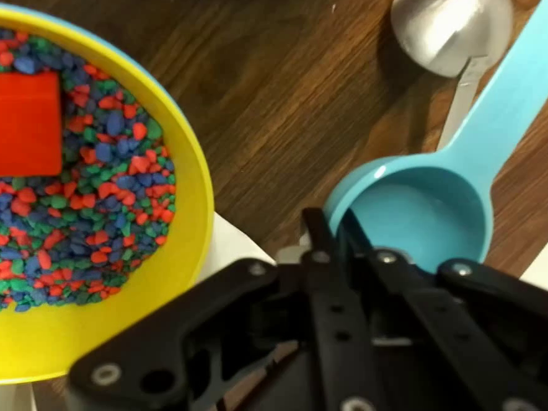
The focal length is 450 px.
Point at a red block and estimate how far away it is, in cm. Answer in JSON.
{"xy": [13, 126], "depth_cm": 15.0}
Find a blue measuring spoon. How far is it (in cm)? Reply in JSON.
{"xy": [463, 163], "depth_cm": 16.0}
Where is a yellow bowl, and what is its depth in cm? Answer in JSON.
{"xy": [190, 206], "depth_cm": 22.1}
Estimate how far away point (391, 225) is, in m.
0.182
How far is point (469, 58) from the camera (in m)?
0.238
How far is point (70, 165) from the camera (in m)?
0.212
